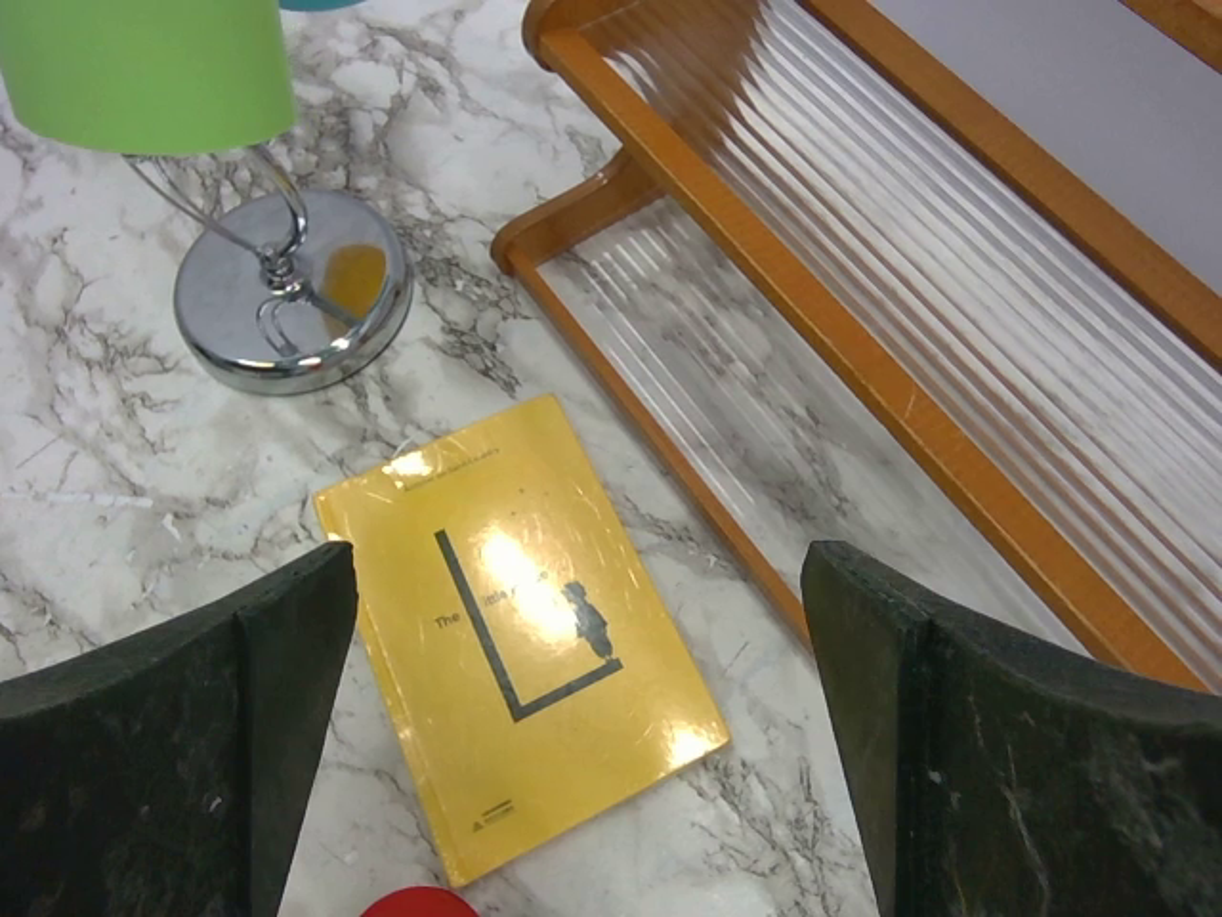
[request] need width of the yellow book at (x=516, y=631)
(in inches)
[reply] 5.8 in
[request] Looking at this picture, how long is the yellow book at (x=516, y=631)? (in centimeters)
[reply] 21.5 cm
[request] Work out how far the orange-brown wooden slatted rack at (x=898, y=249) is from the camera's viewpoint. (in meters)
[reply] 0.497 m
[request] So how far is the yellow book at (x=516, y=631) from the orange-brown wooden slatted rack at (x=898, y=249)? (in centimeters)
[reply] 34.8 cm
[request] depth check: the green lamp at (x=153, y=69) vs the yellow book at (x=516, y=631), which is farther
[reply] the yellow book
